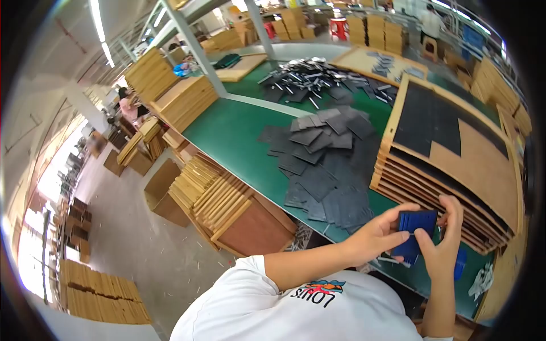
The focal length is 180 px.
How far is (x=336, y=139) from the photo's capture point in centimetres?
47.2

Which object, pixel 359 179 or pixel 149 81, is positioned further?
pixel 149 81

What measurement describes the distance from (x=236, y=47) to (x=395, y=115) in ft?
8.720

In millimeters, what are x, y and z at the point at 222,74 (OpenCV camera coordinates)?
(-322, -689, 1027)

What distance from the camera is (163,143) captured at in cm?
205.9

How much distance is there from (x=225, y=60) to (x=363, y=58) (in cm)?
98.3

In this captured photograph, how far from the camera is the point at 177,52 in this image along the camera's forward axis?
1664mm

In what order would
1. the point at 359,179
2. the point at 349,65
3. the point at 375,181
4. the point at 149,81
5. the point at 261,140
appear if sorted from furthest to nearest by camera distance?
1. the point at 149,81
2. the point at 349,65
3. the point at 261,140
4. the point at 359,179
5. the point at 375,181

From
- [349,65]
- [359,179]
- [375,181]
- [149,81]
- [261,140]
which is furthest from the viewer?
[149,81]

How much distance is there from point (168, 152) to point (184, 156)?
741 mm

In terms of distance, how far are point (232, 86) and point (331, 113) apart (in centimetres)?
61.1

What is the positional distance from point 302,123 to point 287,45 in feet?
3.130

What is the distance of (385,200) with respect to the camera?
361mm

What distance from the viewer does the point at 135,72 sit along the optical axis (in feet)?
2.298

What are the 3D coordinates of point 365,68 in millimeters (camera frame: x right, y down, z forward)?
(451, -503, 622)

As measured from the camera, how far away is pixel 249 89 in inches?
31.28

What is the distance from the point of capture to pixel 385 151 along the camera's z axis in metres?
0.273

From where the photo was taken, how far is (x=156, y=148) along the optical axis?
6.477ft

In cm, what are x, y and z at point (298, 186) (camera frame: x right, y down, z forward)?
(7.5, 3.0, 45.6)

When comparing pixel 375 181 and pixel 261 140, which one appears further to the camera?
pixel 261 140

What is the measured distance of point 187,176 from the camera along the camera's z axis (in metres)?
0.982

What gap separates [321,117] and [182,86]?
0.782 m
